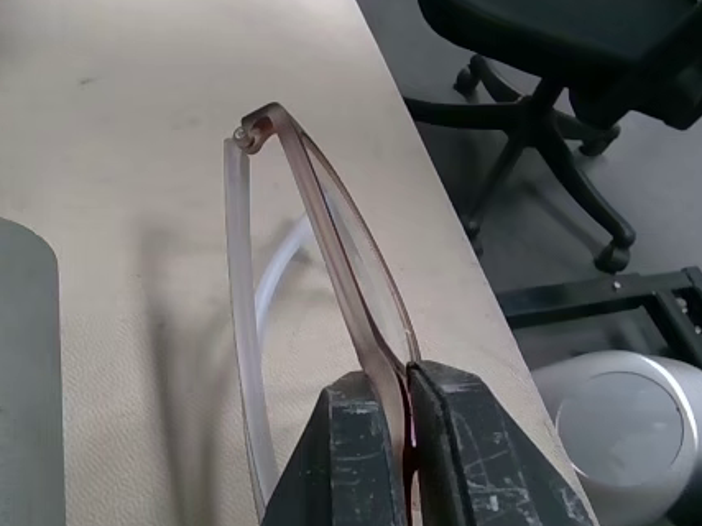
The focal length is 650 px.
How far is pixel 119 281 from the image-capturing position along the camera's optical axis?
0.438 ft

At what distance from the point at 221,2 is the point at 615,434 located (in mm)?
229

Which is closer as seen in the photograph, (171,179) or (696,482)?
(171,179)

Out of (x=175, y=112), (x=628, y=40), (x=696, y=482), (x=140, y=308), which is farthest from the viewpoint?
(x=628, y=40)

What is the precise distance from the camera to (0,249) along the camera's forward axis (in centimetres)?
10.2

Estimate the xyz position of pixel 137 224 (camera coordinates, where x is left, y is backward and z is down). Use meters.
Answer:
(0.048, -0.143, -0.008)

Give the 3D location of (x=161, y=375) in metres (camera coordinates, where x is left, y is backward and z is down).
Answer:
(0.037, -0.122, 0.022)

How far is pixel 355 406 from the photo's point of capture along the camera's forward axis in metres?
0.08

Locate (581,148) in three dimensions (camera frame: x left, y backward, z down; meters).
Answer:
(-0.465, -1.349, -0.230)

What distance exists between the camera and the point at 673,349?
98.9cm

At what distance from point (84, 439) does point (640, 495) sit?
236 millimetres

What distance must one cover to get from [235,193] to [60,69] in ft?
0.20

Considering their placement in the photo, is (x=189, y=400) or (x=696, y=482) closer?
(x=189, y=400)

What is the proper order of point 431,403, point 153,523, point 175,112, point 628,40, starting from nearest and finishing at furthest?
point 431,403, point 153,523, point 175,112, point 628,40

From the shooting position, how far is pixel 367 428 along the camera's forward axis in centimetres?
7.4

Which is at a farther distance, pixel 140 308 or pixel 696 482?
pixel 696 482

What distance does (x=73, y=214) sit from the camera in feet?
0.46

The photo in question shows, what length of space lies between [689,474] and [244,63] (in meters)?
0.24

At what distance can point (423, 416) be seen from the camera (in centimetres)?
8.1

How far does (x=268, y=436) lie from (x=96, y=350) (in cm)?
3.7

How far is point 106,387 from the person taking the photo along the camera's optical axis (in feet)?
0.39

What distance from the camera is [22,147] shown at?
0.15 metres

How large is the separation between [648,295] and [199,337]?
1010 millimetres
